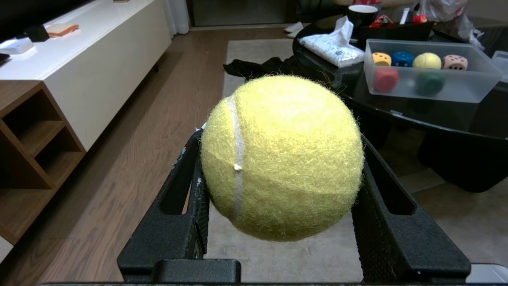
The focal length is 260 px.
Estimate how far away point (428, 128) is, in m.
0.528
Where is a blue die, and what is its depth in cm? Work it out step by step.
Position in the image: (403, 58)
Edge pixels: (392, 58), (413, 59)
Size in the image = sqrt((413 - 392)^2 + (59 - 58)^2) = 21 px
True size: about 5.1 cm
Distance = focal length * true size / size in the image = 260 * 5.1 / 21 = 63.1 cm
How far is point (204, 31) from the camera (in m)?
2.241
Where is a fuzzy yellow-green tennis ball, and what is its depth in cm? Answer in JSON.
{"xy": [427, 60], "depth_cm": 62.5}
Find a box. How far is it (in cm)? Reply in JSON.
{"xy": [464, 85], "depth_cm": 55.4}
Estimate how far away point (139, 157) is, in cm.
108.7
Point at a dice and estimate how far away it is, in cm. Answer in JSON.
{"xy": [454, 62], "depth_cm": 62.7}
